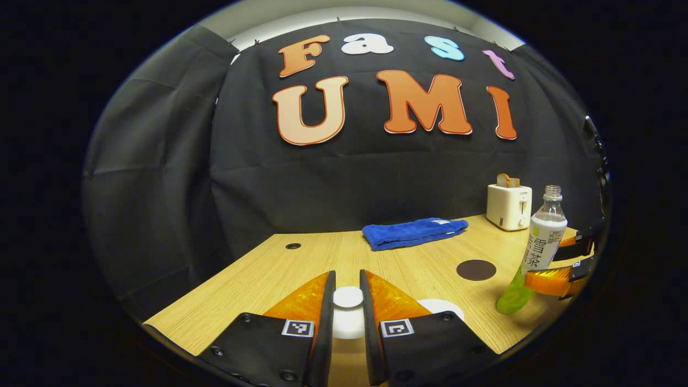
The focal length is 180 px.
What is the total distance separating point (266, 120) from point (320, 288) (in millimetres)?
721

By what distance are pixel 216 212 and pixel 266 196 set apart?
23.4 cm

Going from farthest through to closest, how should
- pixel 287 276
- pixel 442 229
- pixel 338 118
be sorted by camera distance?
pixel 338 118 > pixel 442 229 > pixel 287 276

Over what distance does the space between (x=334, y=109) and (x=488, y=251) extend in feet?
2.333

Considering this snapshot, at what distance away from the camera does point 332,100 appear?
0.573 m

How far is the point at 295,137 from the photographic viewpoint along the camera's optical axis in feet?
2.039

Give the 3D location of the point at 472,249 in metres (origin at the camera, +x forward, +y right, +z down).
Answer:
(0.364, 0.347, 0.169)

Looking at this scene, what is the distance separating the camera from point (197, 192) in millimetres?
480

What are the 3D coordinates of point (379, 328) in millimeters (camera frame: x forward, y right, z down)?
(63, 18, 77)

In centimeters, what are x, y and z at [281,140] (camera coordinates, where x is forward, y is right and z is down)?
(61.9, -23.8, -22.9)

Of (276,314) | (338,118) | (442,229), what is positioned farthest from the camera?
(338,118)

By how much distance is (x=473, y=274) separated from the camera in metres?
0.256

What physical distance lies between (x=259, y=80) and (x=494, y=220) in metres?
1.182

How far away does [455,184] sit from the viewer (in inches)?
22.58

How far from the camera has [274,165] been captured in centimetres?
63.5

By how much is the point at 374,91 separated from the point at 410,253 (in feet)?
2.048

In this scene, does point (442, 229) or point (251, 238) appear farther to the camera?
point (251, 238)

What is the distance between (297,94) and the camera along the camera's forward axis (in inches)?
22.96

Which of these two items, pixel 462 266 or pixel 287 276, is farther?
pixel 287 276

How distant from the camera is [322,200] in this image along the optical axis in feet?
2.134

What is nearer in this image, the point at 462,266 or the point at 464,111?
the point at 462,266

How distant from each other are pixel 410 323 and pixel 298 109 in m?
0.727

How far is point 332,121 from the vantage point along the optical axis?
592mm
